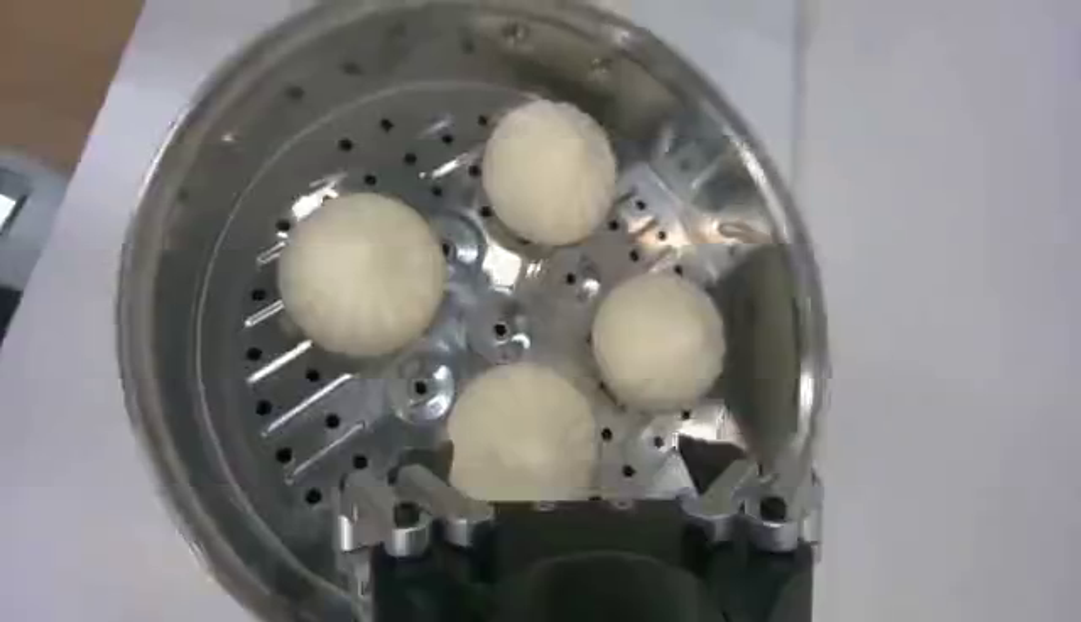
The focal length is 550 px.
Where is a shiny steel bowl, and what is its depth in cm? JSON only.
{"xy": [358, 102], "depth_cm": 28.2}
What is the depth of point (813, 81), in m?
0.581
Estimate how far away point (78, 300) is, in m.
0.362
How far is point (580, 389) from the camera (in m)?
0.299
